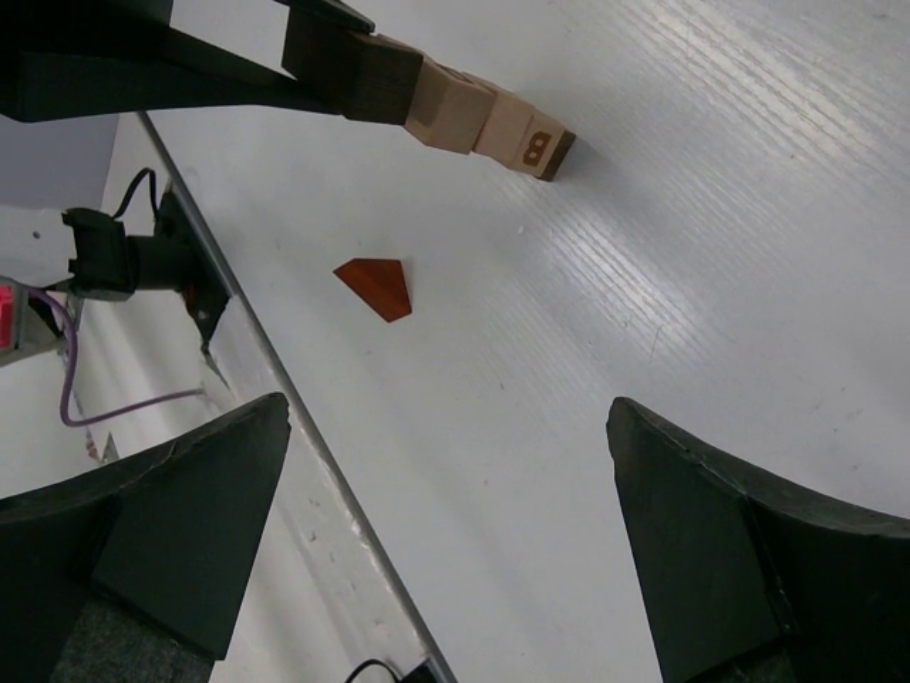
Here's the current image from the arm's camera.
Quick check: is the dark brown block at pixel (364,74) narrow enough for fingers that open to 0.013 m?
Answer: No.
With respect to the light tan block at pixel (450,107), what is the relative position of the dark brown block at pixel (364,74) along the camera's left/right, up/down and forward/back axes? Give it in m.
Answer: 0.032 left, 0.002 up, 0.027 back
